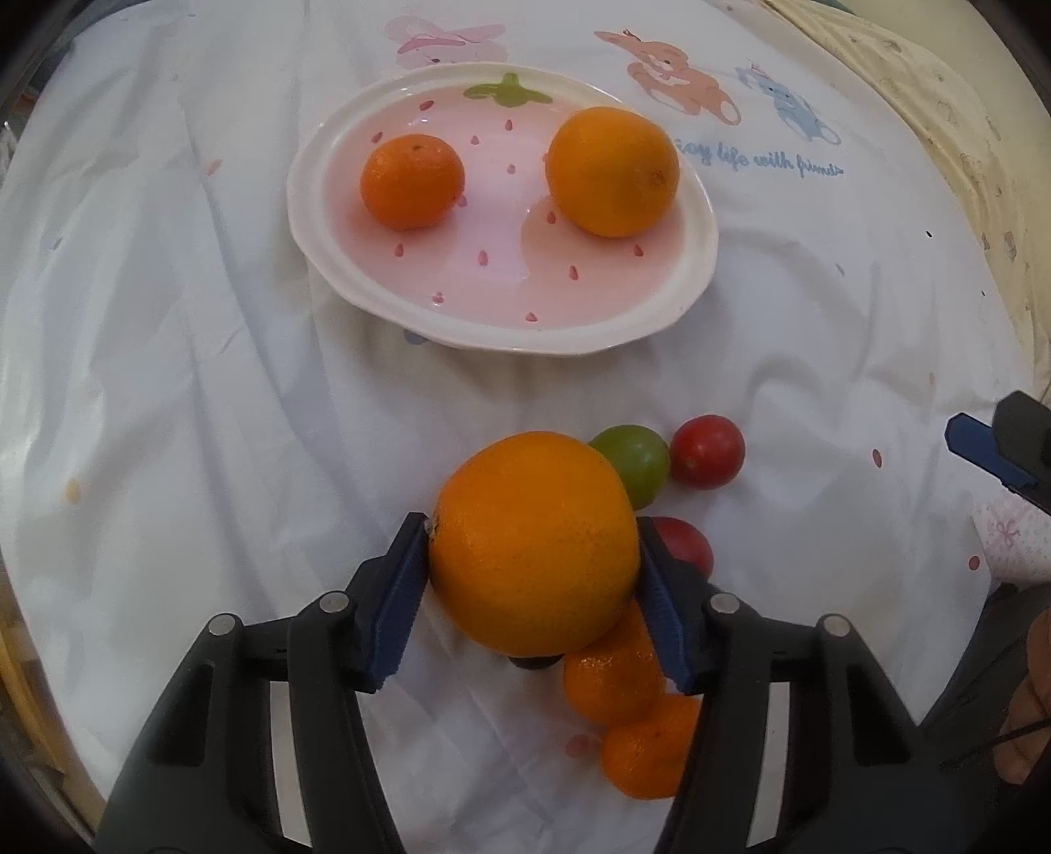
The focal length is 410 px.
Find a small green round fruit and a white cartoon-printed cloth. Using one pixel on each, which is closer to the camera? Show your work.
Small green round fruit: at (635, 461), depth ≈ 13.5 cm
White cartoon-printed cloth: at (198, 395), depth ≈ 11.1 cm
Depths: 11.1 < 13.5
Closer: white cartoon-printed cloth
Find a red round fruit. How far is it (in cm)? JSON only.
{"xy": [707, 451], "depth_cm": 14.2}
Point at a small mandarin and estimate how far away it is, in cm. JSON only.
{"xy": [412, 182], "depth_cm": 13.4}
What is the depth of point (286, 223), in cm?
13.7
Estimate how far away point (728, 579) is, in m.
0.146
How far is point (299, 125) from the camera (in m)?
0.149
